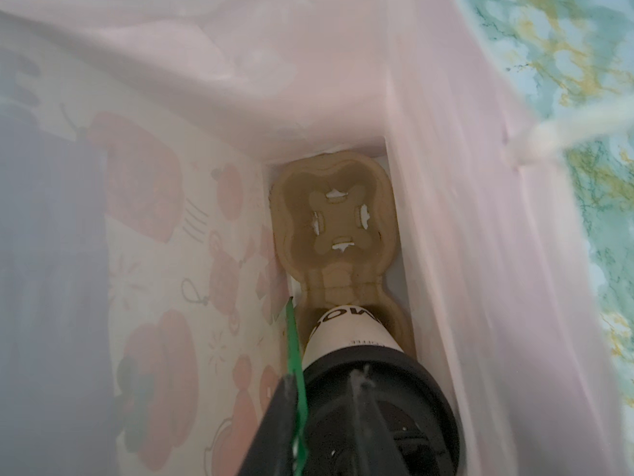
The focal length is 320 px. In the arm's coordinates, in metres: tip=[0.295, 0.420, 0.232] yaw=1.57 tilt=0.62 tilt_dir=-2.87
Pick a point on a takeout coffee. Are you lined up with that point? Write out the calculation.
Takeout coffee: at (351, 334)
Spot straight below the gripper: (353, 306)
Offset right in the picture ≈ 0.003 m
Offset up in the picture ≈ -0.006 m
Picture right, in the arm's axes = (cos(yaw), sin(yaw)) = (cos(1.57), sin(1.57)) = (0.001, 1.000)
Picture up, in the arm's axes = (-sin(yaw), cos(yaw)) = (-1.000, 0.001)
Move = offset right × picture right + offset up × picture up = 0.003 × (0.001, 1.000) + (-0.006) × (-1.000, 0.001) = (0.006, 0.003) m
New position = tip + move = (0.295, 0.420) + (0.006, 0.003) = (0.301, 0.423) m
Length of the move = √(0.006² + 0.003²) = 0.007 m
Lined up (within 0.02 m)? 0.007 < 0.02, so yes
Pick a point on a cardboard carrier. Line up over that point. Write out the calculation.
Cardboard carrier: at (335, 221)
Spot straight below the gripper: (353, 306)
Offset right in the picture ≈ -0.020 m
Offset up in the picture ≈ 0.064 m
Picture right, in the arm's axes = (cos(yaw), sin(yaw)) = (cos(1.57), sin(1.57)) = (0.001, 1.000)
Picture up, in the arm's axes = (-sin(yaw), cos(yaw)) = (-1.000, 0.001)
Move = offset right × picture right + offset up × picture up = -0.020 × (0.001, 1.000) + 0.064 × (-1.000, 0.001) = (-0.064, -0.020) m
New position = tip + move = (0.295, 0.420) + (-0.064, -0.020) = (0.231, 0.400) m
Length of the move = √((-0.064)² + (-0.020)²) = 0.067 m
Lined up already (within 0.02 m)? 0.067 ≥ 0.02, so no
